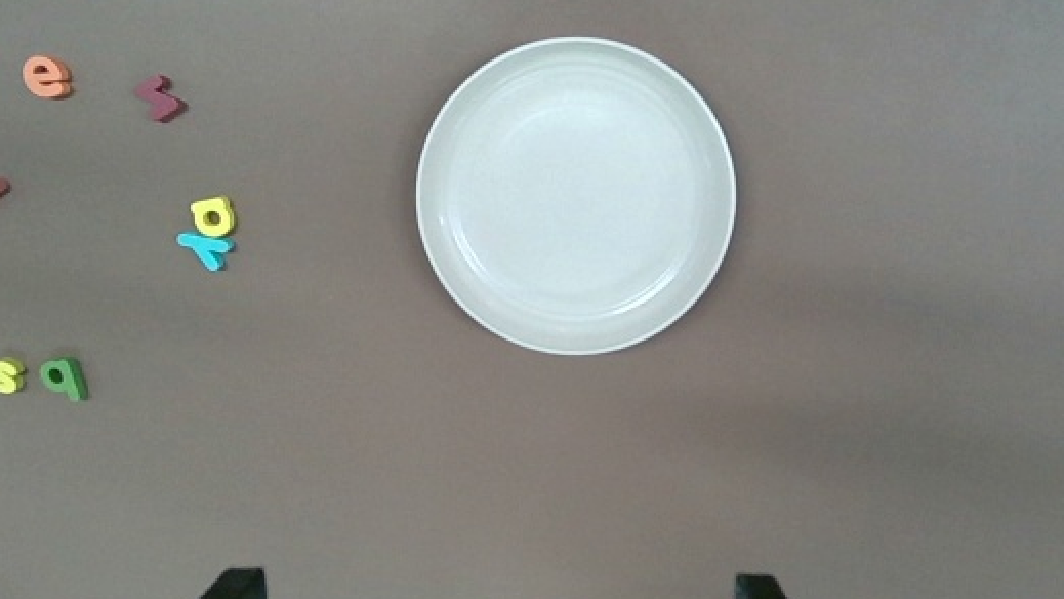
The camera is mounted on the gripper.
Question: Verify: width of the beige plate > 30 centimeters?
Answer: Nope

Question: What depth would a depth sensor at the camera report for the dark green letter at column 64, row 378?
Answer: Around 56.5 centimeters

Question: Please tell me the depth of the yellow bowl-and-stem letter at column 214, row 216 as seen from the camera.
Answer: Around 53.4 centimeters

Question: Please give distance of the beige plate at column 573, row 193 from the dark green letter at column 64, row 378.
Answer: Around 38.8 centimeters

